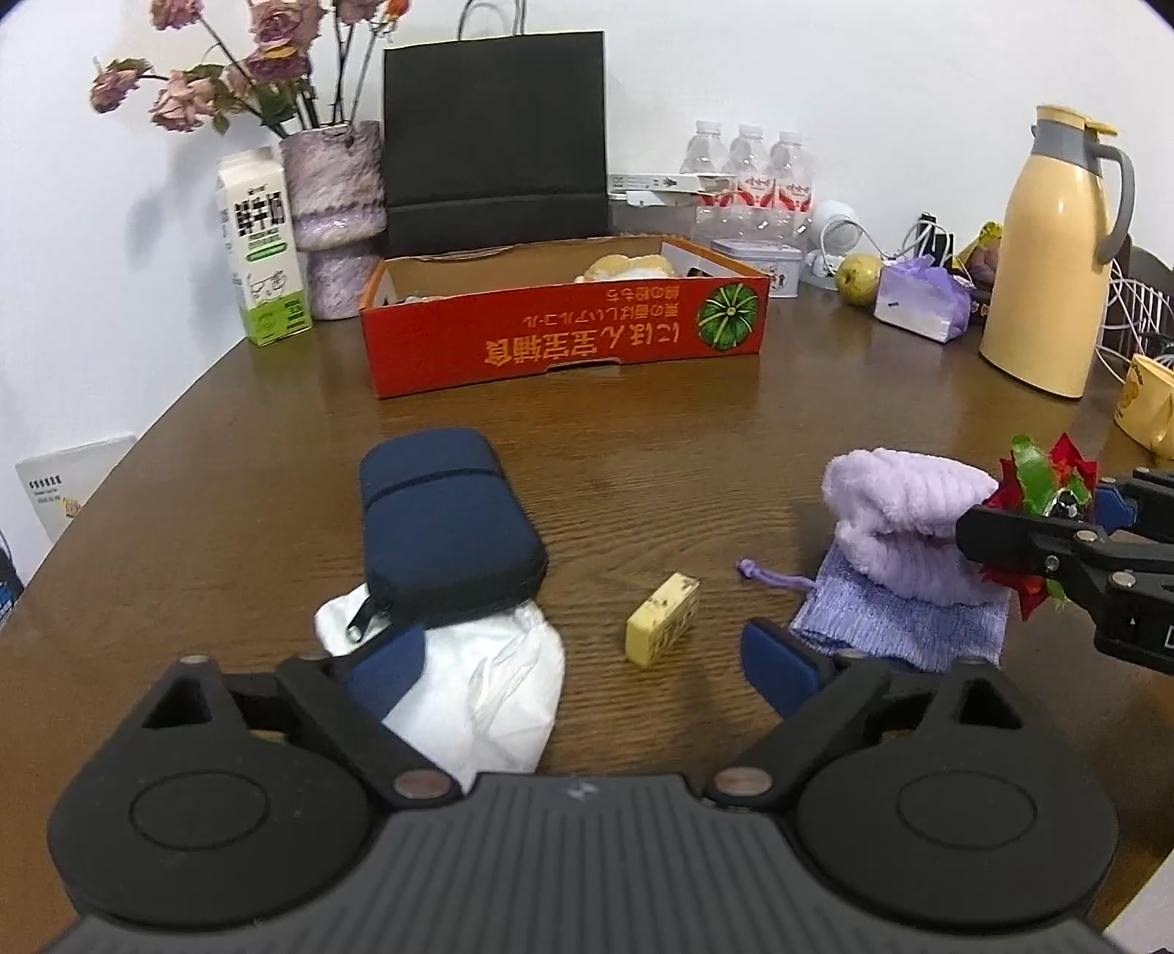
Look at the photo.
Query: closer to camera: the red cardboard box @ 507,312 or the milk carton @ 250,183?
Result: I'd say the red cardboard box.
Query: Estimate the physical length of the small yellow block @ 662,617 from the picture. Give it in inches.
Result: Somewhere around 1.5 in.
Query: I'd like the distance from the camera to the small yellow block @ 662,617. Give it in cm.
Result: 18.3 cm from the camera.
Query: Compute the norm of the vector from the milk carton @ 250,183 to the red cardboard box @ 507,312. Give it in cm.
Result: Around 37.9 cm, point to point.
